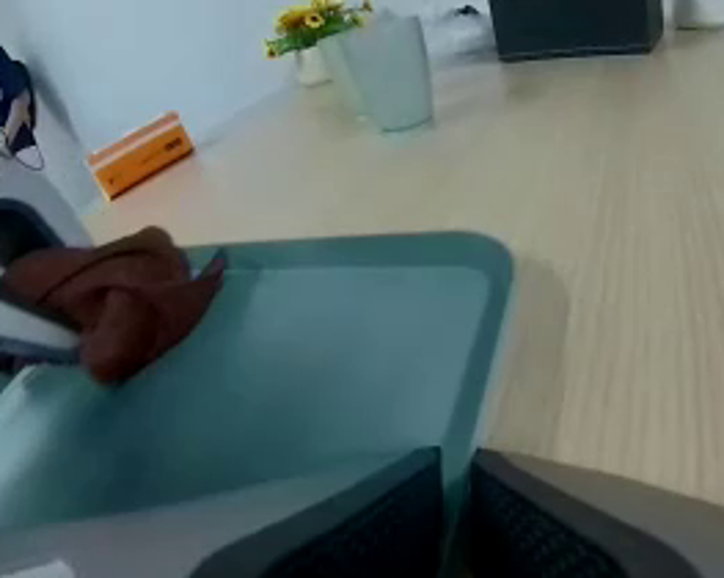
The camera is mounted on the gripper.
[request] Does the spot at pixel <634, 455> lie farther from the camera than the spot at pixel <105, 97>? Write 1 for yes and 0 for no.
[reply] 0
[request] What's the distance between the spot at pixel <119, 152> and the spot at pixel <678, 444>? I need it in centimeters.
[reply] 72.5cm
[request] Which of the spot at pixel <210, 180> and the spot at pixel <678, 444> is the camera farther from?
[reply] The spot at pixel <210, 180>
[request] From the spot at pixel <491, 116>, how far is the spot at pixel <105, 97>? I need it in centimeters.
[reply] 188.3cm
[request] How much distance separates the camera from the spot at pixel <593, 158>? I need it in centimeters.
[reply] 22.4cm
